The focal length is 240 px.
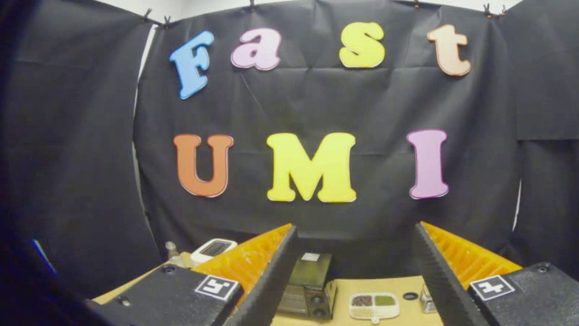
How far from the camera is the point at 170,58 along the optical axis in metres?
1.074

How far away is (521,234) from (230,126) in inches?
53.81

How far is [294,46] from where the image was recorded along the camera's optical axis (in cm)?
90.8

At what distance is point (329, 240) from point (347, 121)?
54.7 cm

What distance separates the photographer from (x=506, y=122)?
25.40 inches

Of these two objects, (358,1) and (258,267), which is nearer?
(258,267)

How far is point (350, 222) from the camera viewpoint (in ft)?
2.891

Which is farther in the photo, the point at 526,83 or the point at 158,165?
the point at 158,165

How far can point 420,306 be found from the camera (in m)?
0.558

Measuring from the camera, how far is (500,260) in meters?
0.069

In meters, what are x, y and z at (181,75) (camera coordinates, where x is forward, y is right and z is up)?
(1.052, -0.591, 0.466)

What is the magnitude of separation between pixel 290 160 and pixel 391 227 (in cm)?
49.9

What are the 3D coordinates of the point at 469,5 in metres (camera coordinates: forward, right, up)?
(0.634, 0.797, 0.867)

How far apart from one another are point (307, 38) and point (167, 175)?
0.979m

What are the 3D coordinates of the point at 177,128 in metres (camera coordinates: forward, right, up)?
(1.059, -0.561, 0.166)

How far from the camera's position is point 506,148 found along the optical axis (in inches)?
25.75

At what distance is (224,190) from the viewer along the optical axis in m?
1.009

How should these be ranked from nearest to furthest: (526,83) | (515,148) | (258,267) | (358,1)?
1. (258,267)
2. (526,83)
3. (515,148)
4. (358,1)

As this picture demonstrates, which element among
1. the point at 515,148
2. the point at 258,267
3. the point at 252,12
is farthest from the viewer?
the point at 252,12

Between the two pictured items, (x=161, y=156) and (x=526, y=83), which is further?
(x=161, y=156)

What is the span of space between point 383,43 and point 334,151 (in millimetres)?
560

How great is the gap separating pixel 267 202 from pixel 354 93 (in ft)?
1.992

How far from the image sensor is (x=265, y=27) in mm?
940
